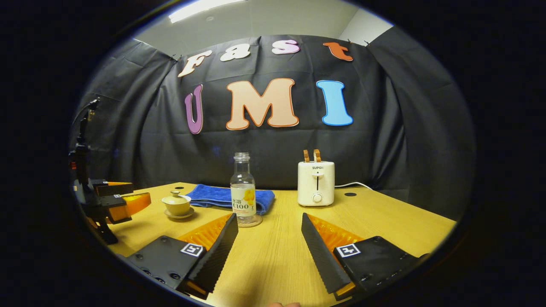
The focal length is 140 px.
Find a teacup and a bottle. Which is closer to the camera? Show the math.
Teacup: pixel (177, 204), depth ≈ 25.9 cm
Bottle: pixel (243, 189), depth ≈ 30.1 cm
Comparison: 25.9 < 30.1
Closer: teacup
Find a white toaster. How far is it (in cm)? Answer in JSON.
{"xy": [316, 183], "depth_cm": 39.9}
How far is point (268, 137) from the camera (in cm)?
63.8
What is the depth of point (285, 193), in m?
0.61
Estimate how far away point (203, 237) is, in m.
0.08
